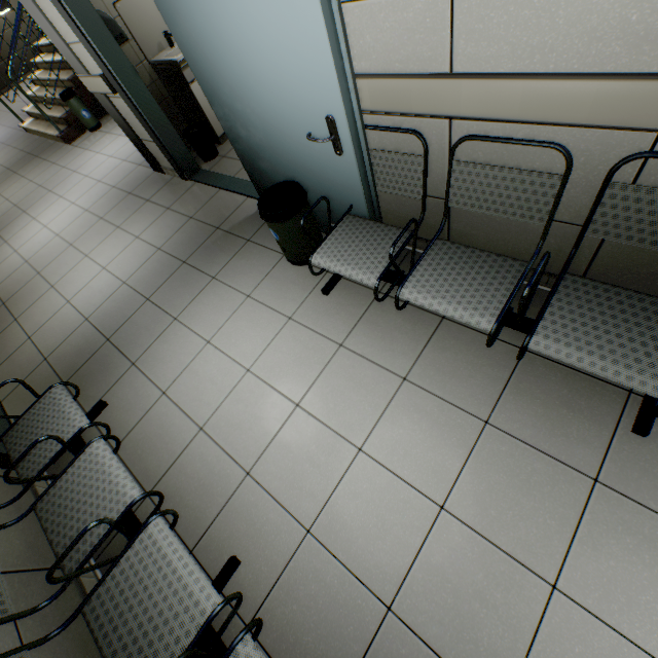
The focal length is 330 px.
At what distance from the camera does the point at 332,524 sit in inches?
68.4

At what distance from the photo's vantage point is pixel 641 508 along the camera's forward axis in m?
1.43

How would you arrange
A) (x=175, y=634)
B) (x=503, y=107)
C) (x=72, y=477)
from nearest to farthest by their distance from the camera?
(x=175, y=634) → (x=503, y=107) → (x=72, y=477)

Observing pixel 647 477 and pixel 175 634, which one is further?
pixel 647 477

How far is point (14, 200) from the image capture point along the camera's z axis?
5.57m

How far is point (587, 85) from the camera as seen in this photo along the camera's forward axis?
3.92 ft

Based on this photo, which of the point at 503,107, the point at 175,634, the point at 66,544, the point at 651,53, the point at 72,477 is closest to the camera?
the point at 651,53

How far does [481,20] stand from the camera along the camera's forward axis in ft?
4.16

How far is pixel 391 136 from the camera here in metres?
1.92

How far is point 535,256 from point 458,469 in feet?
3.81

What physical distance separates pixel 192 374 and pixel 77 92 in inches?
272

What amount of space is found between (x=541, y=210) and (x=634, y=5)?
2.31 feet

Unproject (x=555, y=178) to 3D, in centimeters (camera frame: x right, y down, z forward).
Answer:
(100, -66, 145)

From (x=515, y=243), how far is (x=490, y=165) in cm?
53

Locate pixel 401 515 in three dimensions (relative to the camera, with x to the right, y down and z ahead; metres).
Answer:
(0.37, 0.95, 1.67)

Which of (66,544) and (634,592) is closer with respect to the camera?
(634,592)

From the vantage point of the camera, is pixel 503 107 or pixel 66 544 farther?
pixel 66 544

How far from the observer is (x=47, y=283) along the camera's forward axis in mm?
3859

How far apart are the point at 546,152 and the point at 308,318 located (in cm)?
168

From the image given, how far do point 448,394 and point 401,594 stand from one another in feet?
3.28

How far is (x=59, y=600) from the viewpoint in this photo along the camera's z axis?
1688mm

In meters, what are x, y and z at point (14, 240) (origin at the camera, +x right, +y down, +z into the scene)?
(-4.53, -1.28, 4.75)

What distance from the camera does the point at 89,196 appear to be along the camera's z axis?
4781 millimetres
